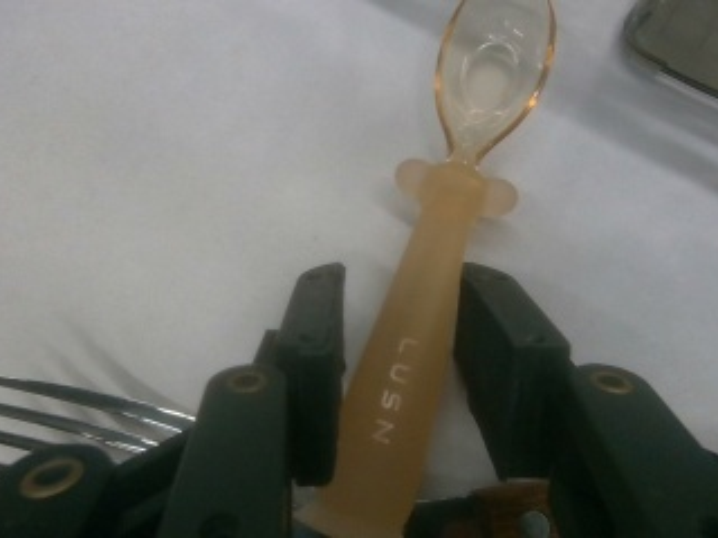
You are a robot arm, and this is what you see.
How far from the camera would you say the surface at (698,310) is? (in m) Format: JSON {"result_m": 0.111}
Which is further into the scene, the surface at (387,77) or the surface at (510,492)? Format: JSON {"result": "surface at (387,77)"}
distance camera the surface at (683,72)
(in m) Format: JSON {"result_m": 0.122}
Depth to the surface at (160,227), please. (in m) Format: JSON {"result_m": 0.122}
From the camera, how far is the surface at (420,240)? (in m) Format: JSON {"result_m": 0.102}
